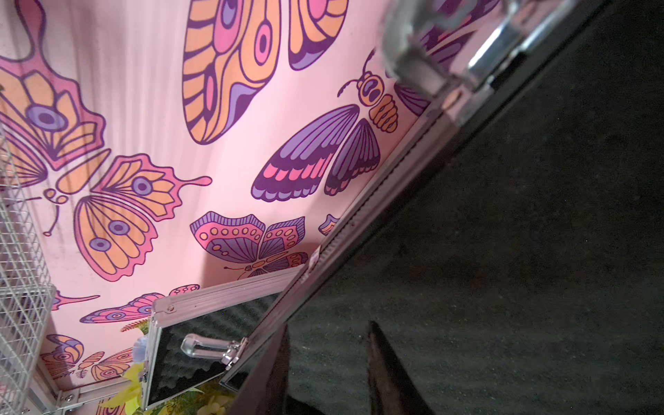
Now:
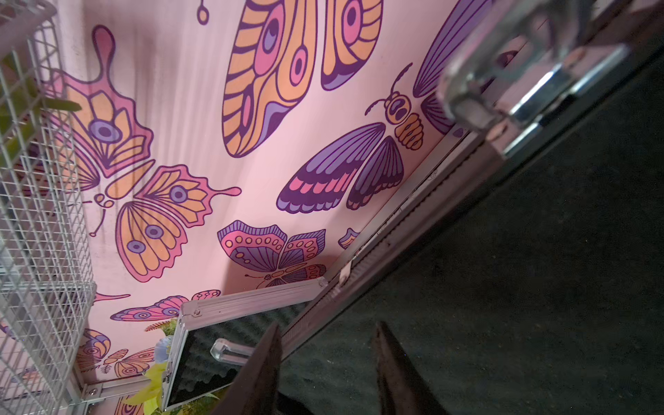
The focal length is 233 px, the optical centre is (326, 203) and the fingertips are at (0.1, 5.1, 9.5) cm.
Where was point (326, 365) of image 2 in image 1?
[302, 351]
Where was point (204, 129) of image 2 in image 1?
[164, 115]
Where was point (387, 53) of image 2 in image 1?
[357, 30]
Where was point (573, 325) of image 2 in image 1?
[532, 294]
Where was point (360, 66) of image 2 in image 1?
[329, 44]
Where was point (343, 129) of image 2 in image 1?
[316, 112]
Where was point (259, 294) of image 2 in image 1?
[238, 286]
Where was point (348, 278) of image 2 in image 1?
[316, 262]
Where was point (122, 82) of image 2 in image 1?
[60, 60]
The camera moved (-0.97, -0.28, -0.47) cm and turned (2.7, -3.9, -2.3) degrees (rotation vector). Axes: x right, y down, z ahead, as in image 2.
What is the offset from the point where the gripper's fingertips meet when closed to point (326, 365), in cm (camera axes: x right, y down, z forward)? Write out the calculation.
Same point in image 1: (302, 351)
Lens distortion: small
Without the rotation = (302, 351) rotated by (-2.7, 3.9, 2.3) degrees = (311, 365)
Disparity in x = 311 - 326 = -15 px
Pixels from centre = 311 - 326 = -15 px
Depth = (focal length · move right - pixels from centre · move ahead) / disparity = (233 · (-0.97) - (-15) · (-0.47)) / (-15) = (-226.01 - 7.05) / (-15) = -233.06 / (-15) = 15.5 cm
Right of the camera ≈ 0.0 cm
Down from the camera ≈ 10.1 cm
Offset = (right, down, depth) - fingertips = (0.0, 10.1, 15.5) - (0.1, 5.1, 9.5) = (-0.1, 5.0, 6.0) cm
Would the fingertips close on that exact spot? no
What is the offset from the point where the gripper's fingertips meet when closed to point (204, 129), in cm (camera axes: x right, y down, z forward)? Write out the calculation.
Same point in image 1: (164, 115)
Lens distortion: small, but non-square pixels can throw off triangulation
Depth by eye ≈ 22.2 cm
Right of the camera ≈ -11.6 cm
Down from the camera ≈ -6.5 cm
Offset = (right, down, depth) - fingertips = (-11.6, -6.5, 22.2) - (0.1, 5.1, 9.5) = (-11.7, -11.6, 12.7) cm
Would the fingertips close on that exact spot? no
